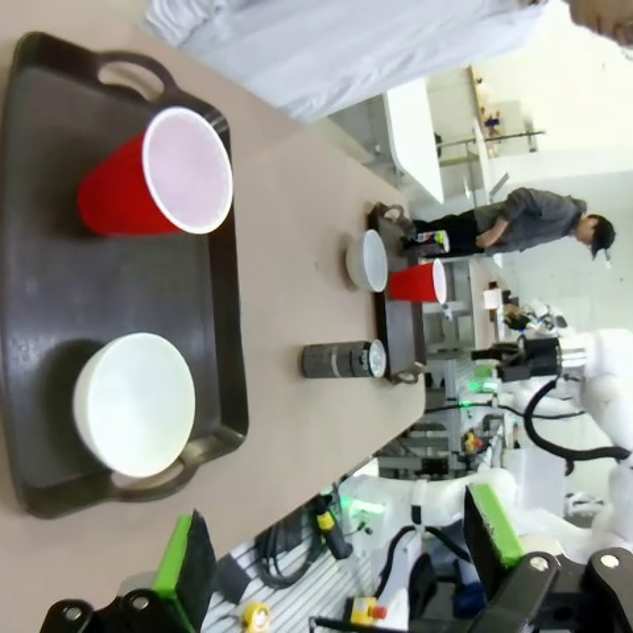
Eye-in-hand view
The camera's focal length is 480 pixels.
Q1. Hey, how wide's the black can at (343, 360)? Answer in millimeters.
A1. 48 mm

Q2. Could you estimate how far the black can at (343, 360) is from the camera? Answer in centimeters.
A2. 66.1 cm

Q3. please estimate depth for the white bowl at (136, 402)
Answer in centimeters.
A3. 37.4 cm

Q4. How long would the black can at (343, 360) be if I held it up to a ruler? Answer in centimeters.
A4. 12.3 cm

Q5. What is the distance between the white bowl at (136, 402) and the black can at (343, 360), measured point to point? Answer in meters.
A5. 0.345 m

